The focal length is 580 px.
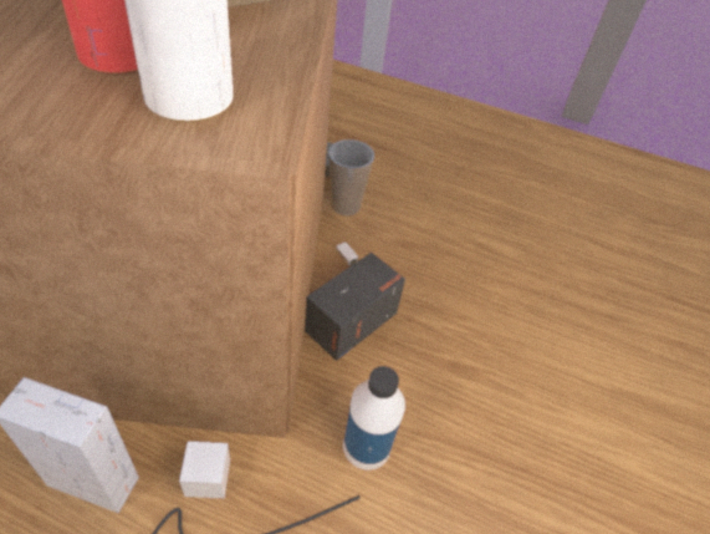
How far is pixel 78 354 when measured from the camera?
0.575 meters

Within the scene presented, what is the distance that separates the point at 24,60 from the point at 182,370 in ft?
1.031

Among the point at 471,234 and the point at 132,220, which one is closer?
the point at 132,220

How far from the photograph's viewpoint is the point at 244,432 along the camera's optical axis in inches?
26.82

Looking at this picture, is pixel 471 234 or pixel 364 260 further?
pixel 471 234

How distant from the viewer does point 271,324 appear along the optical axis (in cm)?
51.6

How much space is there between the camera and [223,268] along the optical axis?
46.3cm

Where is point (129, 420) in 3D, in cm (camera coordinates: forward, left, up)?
(67.7, 26.5, -18.0)

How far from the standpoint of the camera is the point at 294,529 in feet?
2.034

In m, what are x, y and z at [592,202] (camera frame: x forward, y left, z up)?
(1.032, -0.420, 0.114)

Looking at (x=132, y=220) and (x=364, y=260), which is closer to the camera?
(x=132, y=220)

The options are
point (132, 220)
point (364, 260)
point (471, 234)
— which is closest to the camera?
point (132, 220)

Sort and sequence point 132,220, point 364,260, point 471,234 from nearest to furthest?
point 132,220 → point 364,260 → point 471,234

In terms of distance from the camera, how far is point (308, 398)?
0.723m

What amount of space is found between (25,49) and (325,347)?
0.475m

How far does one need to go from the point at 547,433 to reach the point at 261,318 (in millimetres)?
418

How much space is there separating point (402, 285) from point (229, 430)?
0.284 metres

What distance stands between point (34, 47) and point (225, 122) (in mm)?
192

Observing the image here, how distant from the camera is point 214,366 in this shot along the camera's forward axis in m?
0.576

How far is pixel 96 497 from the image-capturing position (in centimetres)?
59.3

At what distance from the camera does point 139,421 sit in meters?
0.677

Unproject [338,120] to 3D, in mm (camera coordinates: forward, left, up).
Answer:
(1127, 32, 288)

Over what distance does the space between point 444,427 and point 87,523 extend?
0.412 meters
